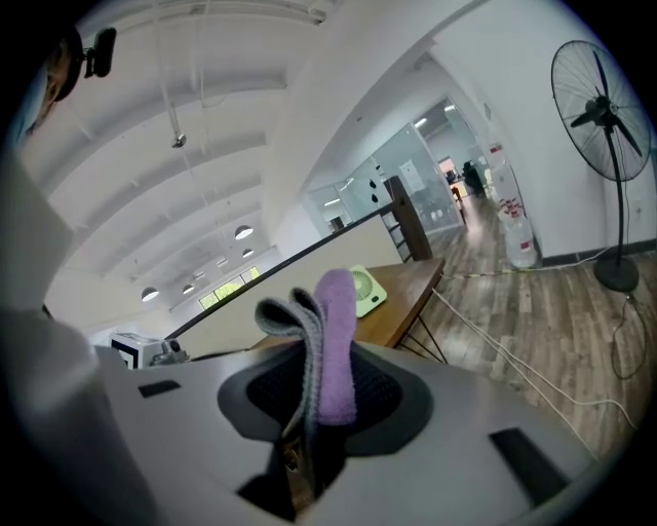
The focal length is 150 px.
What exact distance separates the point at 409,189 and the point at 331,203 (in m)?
2.074

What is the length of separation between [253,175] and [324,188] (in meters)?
2.004

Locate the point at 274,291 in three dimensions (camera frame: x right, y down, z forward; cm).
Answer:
(-29.8, 14.4, 78.5)

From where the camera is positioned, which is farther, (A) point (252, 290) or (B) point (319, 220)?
(B) point (319, 220)

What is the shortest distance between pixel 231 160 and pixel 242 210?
6.004 feet

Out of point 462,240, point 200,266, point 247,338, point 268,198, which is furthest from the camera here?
point 200,266

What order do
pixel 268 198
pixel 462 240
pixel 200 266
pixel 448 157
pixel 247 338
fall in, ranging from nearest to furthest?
pixel 247 338 < pixel 462 240 < pixel 448 157 < pixel 268 198 < pixel 200 266

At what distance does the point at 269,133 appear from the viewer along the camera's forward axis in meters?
2.569

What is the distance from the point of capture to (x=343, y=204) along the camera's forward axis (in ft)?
14.244

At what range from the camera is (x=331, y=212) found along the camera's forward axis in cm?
413.8

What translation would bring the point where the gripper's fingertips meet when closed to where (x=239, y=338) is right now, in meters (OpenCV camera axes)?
(-0.450, 0.320, 0.559)

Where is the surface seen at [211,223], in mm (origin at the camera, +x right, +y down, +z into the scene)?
(-3452, -1180, 3770)

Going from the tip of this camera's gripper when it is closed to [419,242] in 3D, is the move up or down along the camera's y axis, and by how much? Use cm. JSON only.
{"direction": "up", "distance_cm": 29.8}

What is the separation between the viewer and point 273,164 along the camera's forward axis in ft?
10.154

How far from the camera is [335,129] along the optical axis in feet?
5.258

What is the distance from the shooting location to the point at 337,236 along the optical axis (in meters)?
1.016

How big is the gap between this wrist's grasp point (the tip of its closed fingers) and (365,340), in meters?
0.316

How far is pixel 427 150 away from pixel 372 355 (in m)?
3.775

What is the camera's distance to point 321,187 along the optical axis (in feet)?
13.320

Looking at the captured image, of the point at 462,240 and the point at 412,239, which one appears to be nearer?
the point at 412,239

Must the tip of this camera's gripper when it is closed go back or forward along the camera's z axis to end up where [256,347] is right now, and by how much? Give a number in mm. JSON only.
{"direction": "forward", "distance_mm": 551}

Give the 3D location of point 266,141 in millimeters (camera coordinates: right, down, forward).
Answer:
(-1456, -2772, 2802)

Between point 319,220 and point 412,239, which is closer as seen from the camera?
point 412,239

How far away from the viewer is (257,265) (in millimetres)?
5326

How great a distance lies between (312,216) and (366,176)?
181.8 cm

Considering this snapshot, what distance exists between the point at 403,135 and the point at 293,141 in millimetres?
2280

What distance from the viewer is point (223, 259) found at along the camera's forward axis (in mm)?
5104
